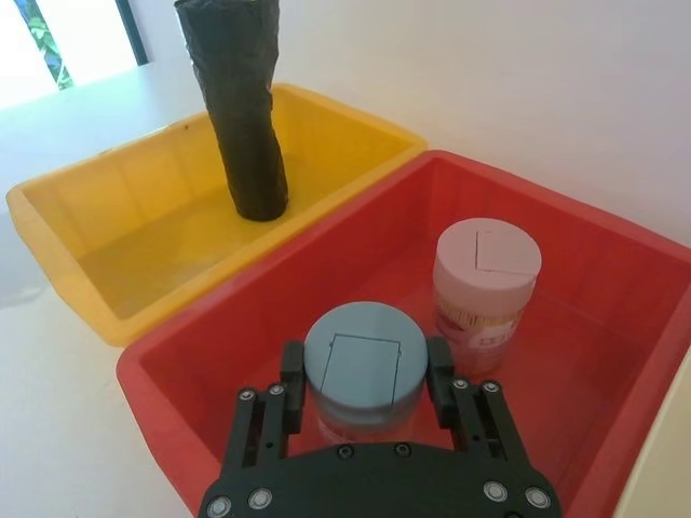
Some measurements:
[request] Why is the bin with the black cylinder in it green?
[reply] It's actually yellow.
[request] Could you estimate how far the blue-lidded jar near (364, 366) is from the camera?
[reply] 16.0 centimeters
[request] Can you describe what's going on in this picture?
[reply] A black gripper is positioned around a container with a grey-blue lid in a red bin, near a pink-lidded container, with a yellow bin holding a dark cylinder alongside.
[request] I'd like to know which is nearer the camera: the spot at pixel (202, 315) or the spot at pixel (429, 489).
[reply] the spot at pixel (429, 489)
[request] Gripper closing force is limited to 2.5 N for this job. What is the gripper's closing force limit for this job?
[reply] The closing force is limited to 2.5 N.
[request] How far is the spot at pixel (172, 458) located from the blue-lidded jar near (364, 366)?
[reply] 7.9 centimeters
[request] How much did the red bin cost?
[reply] The photo can't tell us what the red bin cost.
